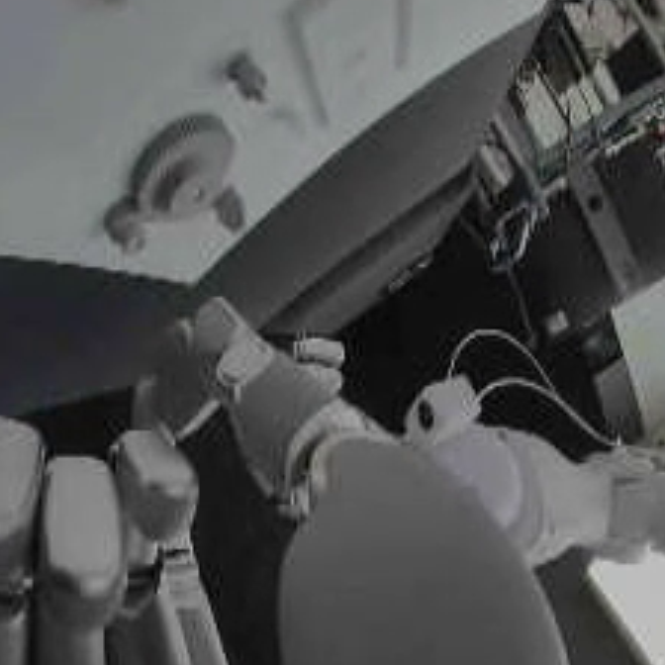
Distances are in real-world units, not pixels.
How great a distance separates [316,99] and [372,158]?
0.180m

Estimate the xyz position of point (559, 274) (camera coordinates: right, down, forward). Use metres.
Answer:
(0.715, -0.178, 1.216)

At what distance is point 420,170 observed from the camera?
575 mm

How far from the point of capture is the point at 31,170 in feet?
0.436

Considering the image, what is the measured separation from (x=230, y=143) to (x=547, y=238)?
1265 mm

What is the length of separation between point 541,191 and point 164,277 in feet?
3.328

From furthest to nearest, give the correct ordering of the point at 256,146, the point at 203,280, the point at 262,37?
the point at 203,280 → the point at 256,146 → the point at 262,37

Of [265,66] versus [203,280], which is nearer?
[265,66]

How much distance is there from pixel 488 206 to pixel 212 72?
1.411 metres

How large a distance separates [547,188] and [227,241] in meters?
1.180

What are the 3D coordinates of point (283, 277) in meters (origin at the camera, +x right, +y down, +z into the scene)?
(-0.072, -0.067, 0.612)

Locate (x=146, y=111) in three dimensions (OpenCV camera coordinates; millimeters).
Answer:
(-76, -83, 162)

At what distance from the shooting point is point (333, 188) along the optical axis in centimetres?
42.6

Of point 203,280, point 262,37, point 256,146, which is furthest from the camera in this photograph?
point 203,280

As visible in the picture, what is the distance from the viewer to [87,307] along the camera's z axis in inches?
10.36

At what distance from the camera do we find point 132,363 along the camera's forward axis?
444 millimetres

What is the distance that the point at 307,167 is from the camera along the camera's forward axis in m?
0.333

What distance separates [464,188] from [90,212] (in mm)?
1008

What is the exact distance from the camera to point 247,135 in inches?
9.29

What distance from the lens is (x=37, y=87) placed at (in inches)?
4.34

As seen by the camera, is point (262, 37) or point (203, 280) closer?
point (262, 37)

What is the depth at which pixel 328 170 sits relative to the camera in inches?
14.82
